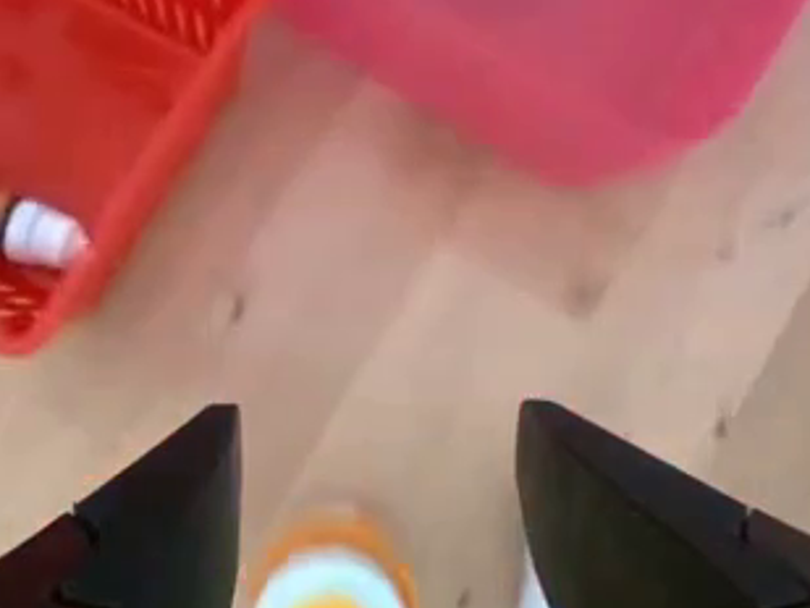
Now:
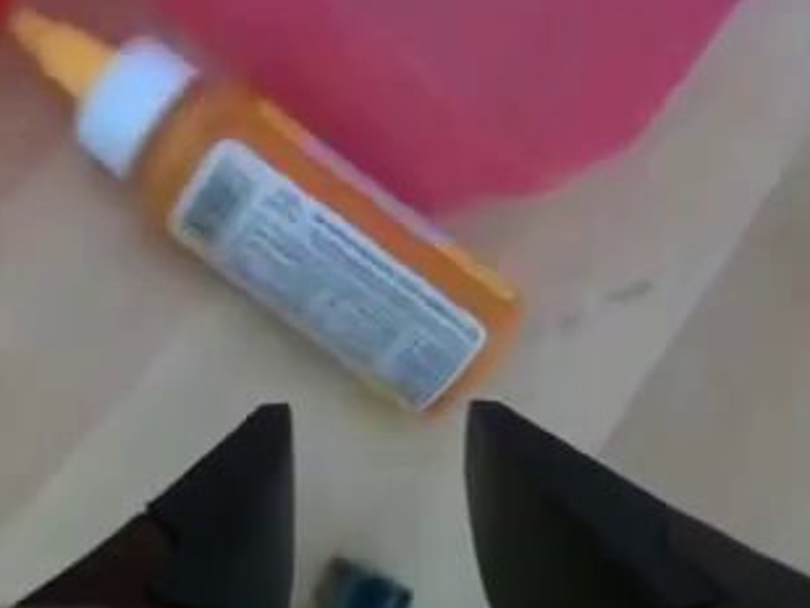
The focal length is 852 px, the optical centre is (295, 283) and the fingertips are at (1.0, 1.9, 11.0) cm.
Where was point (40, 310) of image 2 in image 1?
[298, 306]
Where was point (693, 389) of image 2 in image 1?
out of view
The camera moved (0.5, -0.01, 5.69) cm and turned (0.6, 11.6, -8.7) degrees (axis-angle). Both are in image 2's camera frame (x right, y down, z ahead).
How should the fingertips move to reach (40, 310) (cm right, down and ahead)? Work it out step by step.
Same point in image 1: (298, 306)
Lens distortion: small
Corrected for the turn = (298, 306) rotated by (-0.6, -11.6, 8.7) degrees = (120, 302)
Disparity in x = 120 − 40 = 80 px
Pixels from centre = 120 − 295 = -175 px
Depth = (focal length × move right − pixels from centre × move ahead) / disparity = (852 × 0.5 − (-175) × 5.69) / 80 = (426 − (-995.75)) / 80 = 1421.75 / 80 = 17.8 cm
Right of the camera = (x − centre x) × depth / focal length = (40 − 295) × 17.8 / 852 = -5.3 cm
Down from the camera = (y − centre y) × depth / focal length = (310 − 283) × 17.8 / 852 = 0.6 cm
Offset = (right, down, depth) − fingertips = (-5.3, 0.6, 17.8) − (1.0, 1.9, 11.0) = (-6.3, -1.3, 6.8) cm
Would the fingertips close on that exact spot? no
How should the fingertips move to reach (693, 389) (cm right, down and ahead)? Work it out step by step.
Same point in image 1: out of view, so can't triangulate
Depth by eye ≈ 20.6 cm
Right of the camera = (x − centre x) × depth / focal length = (693 − 295) × 20.6 / 852 = 9.6 cm
Down from the camera = (y − centre y) × depth / focal length = (389 − 283) × 20.6 / 852 = 2.6 cm
Offset = (right, down, depth) − fingertips = (9.6, 2.6, 20.6) − (1.0, 1.9, 11.0) = (8.6, 0.7, 9.6) cm
Would the fingertips close on that exact spot? no
